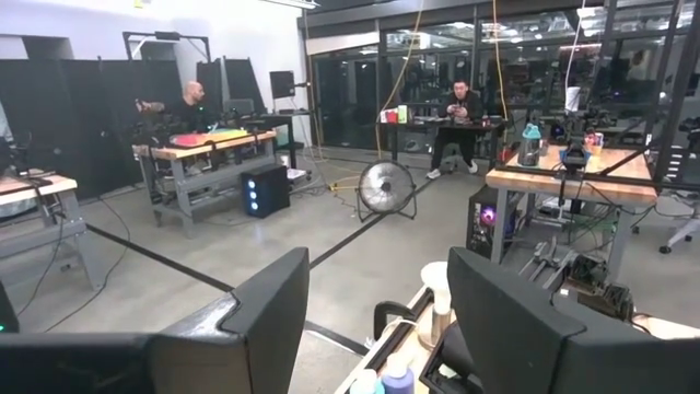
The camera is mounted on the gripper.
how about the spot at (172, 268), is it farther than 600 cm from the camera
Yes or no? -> no
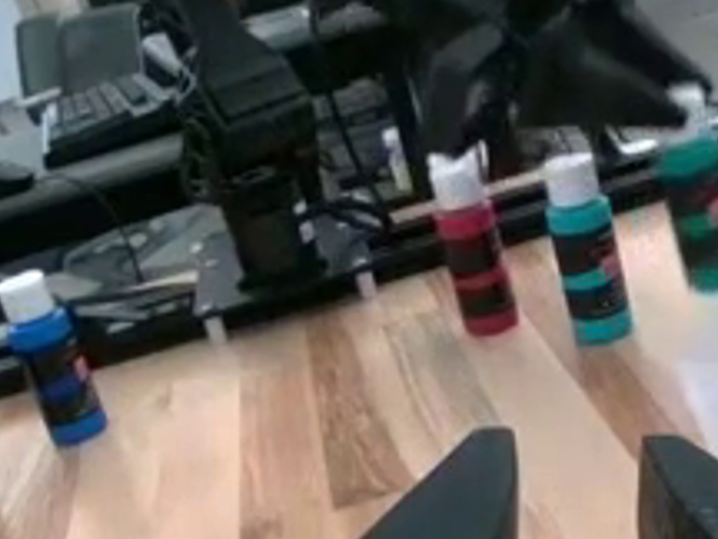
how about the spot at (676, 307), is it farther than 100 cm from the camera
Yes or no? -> no
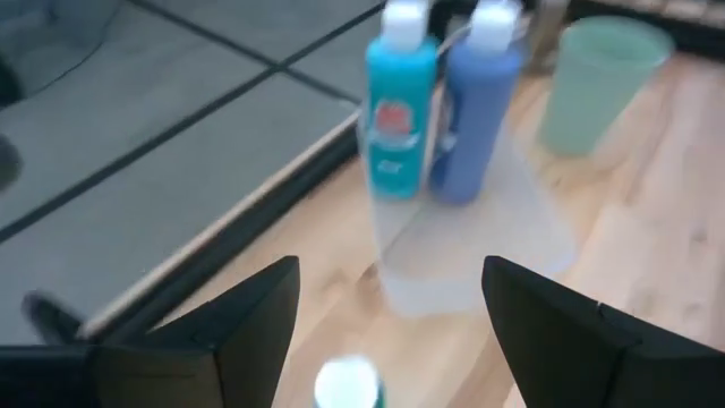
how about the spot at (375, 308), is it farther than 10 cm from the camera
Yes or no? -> yes
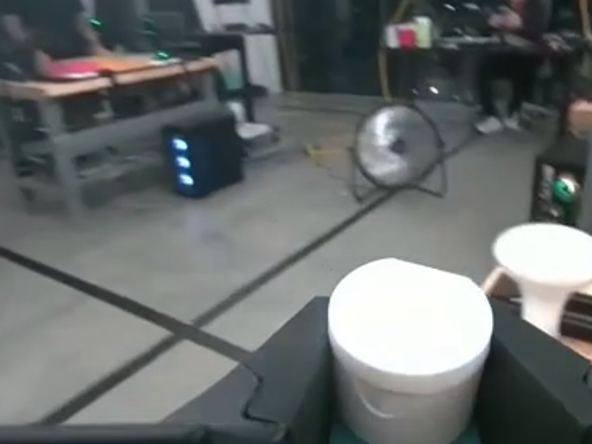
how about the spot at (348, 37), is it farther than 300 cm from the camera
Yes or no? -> yes
